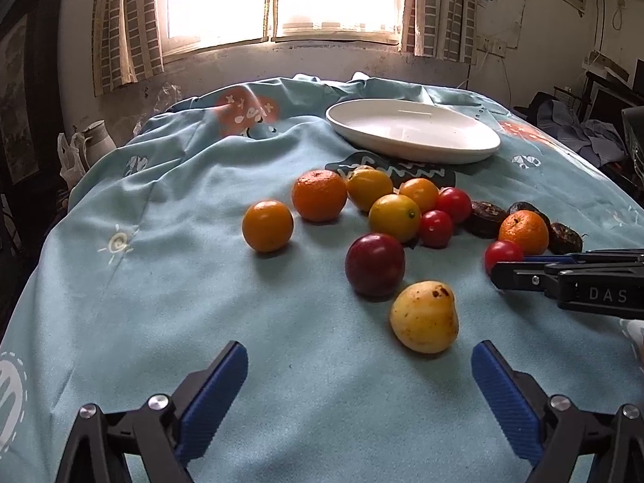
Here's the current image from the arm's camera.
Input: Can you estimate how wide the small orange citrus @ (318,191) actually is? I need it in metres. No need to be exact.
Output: 0.04 m
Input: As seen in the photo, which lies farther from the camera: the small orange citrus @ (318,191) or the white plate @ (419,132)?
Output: the white plate
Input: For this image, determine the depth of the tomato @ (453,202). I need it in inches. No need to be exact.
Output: 9 in
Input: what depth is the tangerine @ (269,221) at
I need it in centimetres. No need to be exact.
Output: 19 cm
